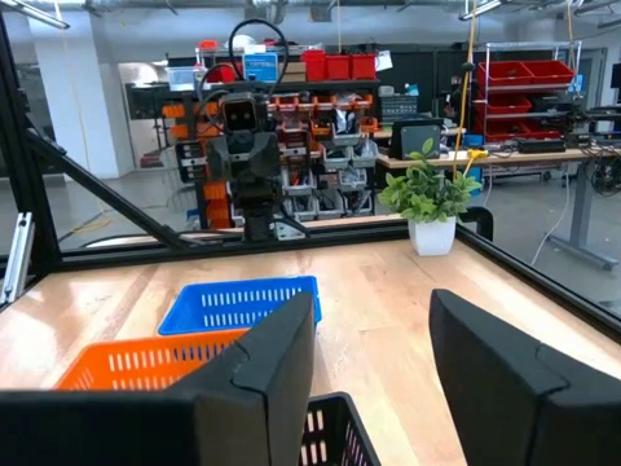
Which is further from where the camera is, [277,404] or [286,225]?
[286,225]

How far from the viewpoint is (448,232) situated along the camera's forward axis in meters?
0.663

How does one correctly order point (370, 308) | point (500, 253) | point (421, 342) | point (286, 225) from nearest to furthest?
point (421, 342), point (370, 308), point (500, 253), point (286, 225)

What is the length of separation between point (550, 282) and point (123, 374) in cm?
49.8

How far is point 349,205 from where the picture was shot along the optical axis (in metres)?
2.443

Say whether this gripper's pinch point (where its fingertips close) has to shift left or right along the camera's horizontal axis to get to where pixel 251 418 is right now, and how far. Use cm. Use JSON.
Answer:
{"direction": "left", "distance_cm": 2.3}

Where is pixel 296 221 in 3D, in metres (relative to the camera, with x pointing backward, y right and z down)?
(-0.809, -0.025, -0.022)

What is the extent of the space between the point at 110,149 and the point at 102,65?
0.941 metres

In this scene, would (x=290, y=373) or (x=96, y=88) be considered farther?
(x=96, y=88)

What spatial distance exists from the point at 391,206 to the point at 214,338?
0.391 meters

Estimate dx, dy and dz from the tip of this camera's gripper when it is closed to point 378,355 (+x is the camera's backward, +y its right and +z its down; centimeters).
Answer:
(-31.9, 5.5, 10.8)

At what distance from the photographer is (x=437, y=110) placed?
15.715ft

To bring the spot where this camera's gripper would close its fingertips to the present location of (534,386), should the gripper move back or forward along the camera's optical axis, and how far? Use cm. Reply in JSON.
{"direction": "back", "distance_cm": 5.0}

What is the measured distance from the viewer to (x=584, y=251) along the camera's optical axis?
9.057ft

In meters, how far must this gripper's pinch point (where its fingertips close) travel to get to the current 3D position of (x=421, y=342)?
0.363

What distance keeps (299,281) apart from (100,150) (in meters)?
5.166

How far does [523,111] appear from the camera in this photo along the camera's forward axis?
463.6 centimetres

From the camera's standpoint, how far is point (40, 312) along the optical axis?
0.573 meters

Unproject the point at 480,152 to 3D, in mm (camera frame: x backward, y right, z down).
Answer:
(-2291, 959, -455)

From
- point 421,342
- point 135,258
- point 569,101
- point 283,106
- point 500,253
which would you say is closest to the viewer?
point 421,342

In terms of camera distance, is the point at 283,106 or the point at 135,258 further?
the point at 283,106

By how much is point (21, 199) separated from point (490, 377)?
78.4 cm

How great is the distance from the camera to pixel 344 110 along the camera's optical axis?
2284 mm

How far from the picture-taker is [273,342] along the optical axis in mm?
75

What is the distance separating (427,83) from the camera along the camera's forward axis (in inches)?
185.73

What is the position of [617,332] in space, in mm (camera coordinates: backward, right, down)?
(-409, 316, 102)

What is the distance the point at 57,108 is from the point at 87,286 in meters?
5.132
